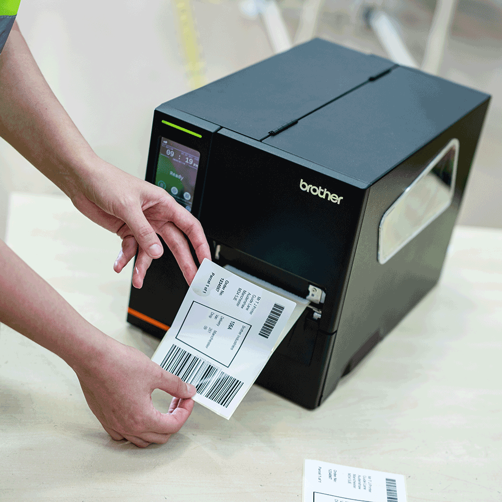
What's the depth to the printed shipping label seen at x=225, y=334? Roughly 110.6 centimetres.
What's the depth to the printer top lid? Roughly 120.9 centimetres.
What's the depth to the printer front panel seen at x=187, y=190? Roughly 113.9 centimetres.
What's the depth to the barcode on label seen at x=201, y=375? Roughly 111.0 centimetres.
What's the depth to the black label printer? Roughly 106.1 centimetres.
